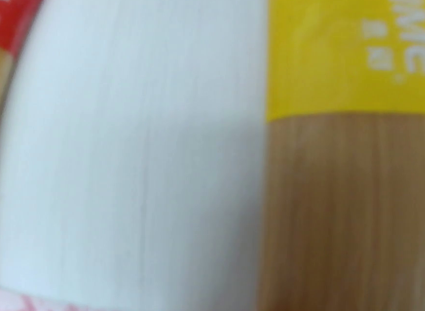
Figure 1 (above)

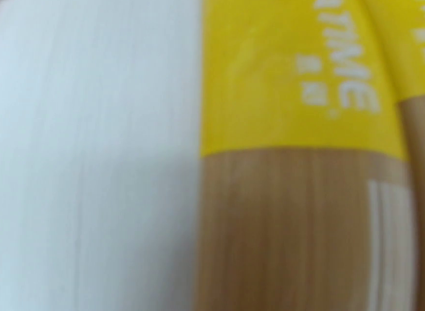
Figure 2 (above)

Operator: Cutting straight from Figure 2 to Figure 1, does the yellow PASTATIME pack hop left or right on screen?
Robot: Right.
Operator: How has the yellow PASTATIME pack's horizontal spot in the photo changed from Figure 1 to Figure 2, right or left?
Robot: Left.
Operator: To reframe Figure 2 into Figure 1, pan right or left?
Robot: Left.
